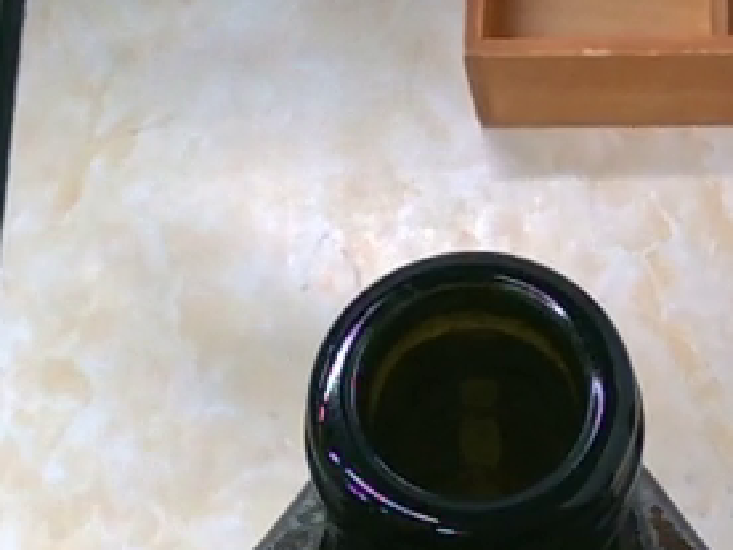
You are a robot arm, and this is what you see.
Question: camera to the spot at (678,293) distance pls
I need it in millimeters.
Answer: 395 mm

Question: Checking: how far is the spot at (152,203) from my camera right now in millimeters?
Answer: 455 mm

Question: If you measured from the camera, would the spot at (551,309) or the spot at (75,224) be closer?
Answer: The spot at (551,309)

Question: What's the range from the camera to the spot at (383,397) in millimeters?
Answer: 103 mm

